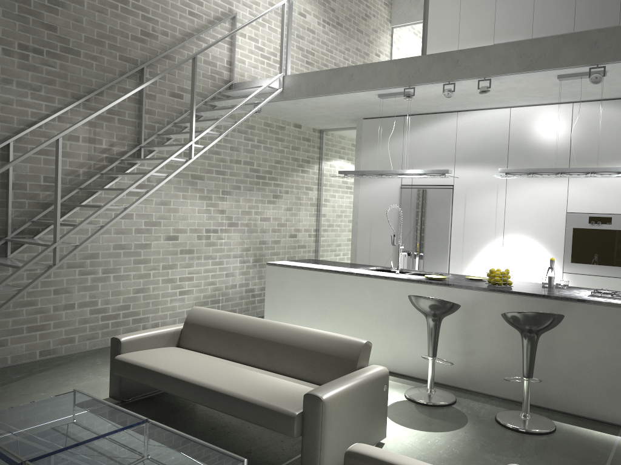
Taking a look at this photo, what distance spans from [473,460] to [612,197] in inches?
149

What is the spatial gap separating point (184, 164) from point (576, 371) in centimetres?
411

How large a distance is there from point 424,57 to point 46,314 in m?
4.69

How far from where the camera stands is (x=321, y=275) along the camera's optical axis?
5.94 meters

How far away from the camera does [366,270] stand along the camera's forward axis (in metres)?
5.96

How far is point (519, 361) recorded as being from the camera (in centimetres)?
471

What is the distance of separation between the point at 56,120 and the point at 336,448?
13.8ft

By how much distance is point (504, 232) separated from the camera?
664cm

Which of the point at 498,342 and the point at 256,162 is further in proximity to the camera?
the point at 256,162

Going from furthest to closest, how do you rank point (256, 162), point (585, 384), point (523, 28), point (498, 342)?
point (523, 28)
point (256, 162)
point (498, 342)
point (585, 384)

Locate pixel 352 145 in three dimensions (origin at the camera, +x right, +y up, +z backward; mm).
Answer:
(681, 1416, -8687)

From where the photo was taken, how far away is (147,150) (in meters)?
6.28

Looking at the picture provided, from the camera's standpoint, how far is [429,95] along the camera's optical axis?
6.21 m

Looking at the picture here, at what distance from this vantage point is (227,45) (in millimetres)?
7207

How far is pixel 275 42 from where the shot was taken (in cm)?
800

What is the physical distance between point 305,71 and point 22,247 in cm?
519

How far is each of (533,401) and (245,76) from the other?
5.44m

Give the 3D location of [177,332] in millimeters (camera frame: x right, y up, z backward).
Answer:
(-1160, -873, -4707)

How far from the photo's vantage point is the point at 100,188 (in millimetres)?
5335

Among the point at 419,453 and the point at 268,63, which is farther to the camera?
the point at 268,63

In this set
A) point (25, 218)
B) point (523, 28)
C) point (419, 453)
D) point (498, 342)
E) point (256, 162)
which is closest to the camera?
point (419, 453)

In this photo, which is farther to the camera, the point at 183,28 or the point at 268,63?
the point at 268,63

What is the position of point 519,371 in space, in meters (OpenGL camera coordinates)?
(1.83, -1.22, -4.71)
